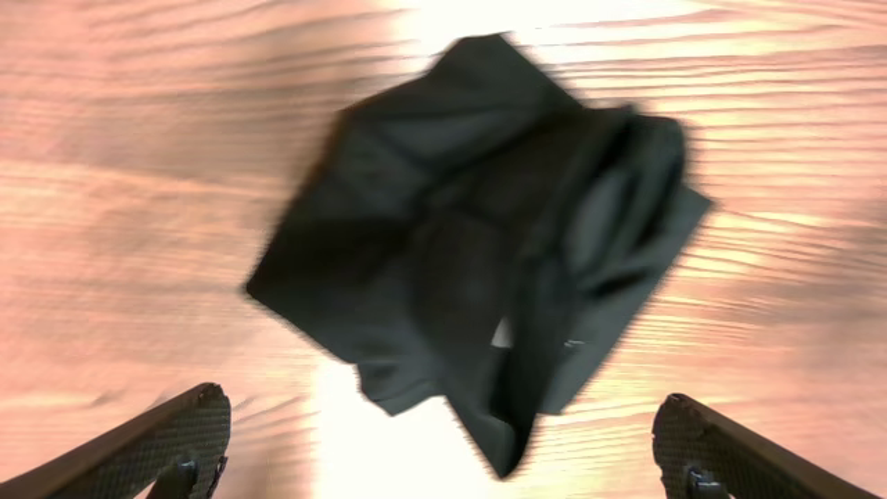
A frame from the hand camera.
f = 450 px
| fingertips → the fabric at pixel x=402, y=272 (cm) | 18.4 |
